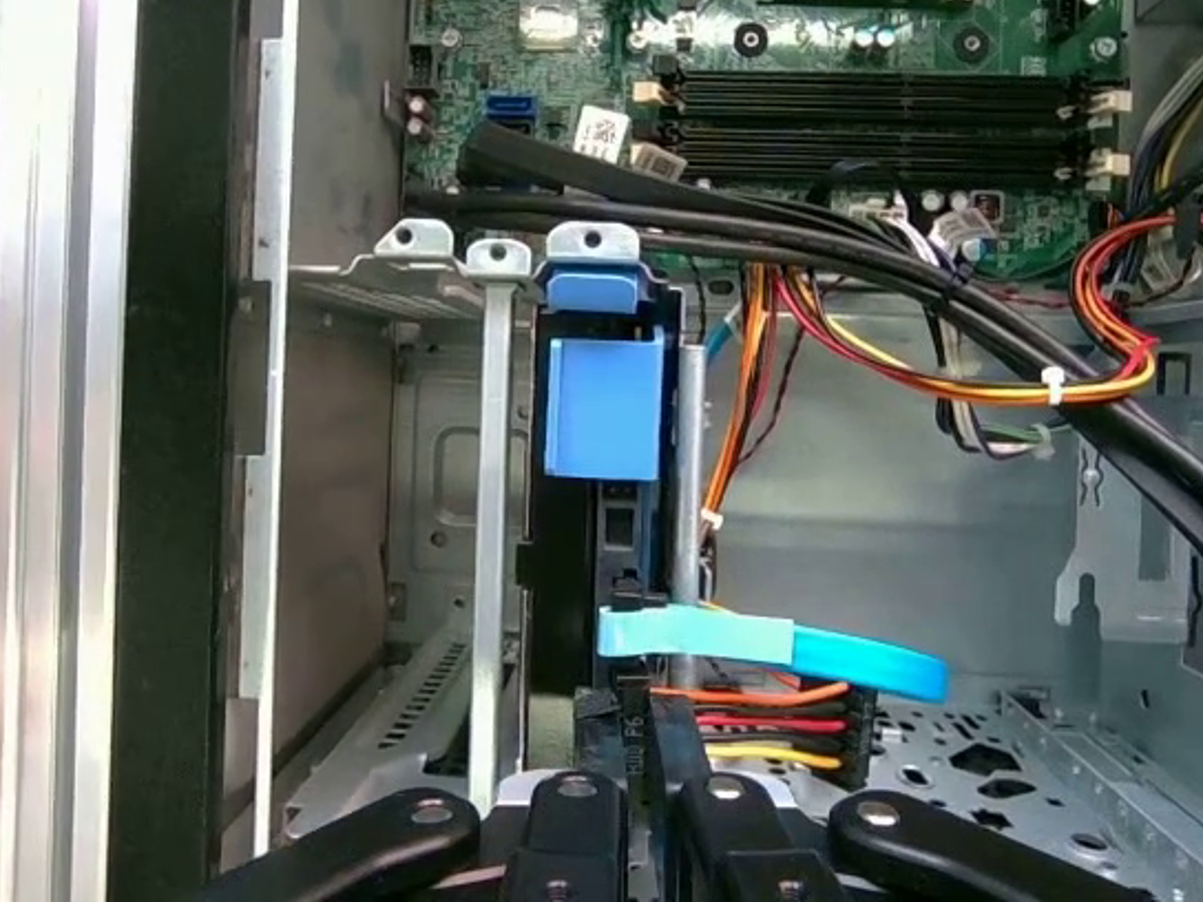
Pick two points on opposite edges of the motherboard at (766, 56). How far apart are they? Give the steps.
Physical span ≈ 24.7 cm
Opposite edges: (412, 53), (1124, 60)
Apparent span = sqrt((1124 - 412)^2 + (60 - 53)^2) = 712 px
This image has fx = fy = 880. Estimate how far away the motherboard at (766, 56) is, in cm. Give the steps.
Depth = focal length * physical span / apparent span = 880 * 24.7 / 712 = 30.5 cm
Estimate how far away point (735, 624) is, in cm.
16.0
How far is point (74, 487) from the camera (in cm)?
33.5
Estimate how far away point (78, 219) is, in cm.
33.3
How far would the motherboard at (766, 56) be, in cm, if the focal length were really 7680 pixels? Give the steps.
Depth = focal length * physical span / apparent span = 7680 * 24.7 / 712 = 266.4 cm
